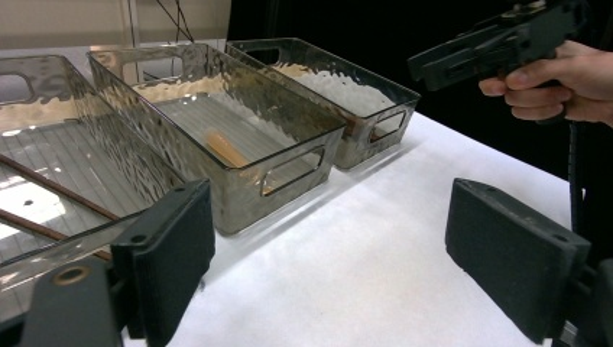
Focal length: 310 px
nearest pick (the point at (61, 99), the point at (354, 243)):
The point at (354, 243).
the point at (208, 224) z-depth:
89 millimetres.
the point at (133, 117) z-depth:
315 millimetres.
the point at (354, 243) / the point at (208, 224) distance:
228 millimetres.
dist the point at (133, 117) to the point at (340, 185):
231 millimetres.
the point at (489, 207) camera distance:
80 millimetres.
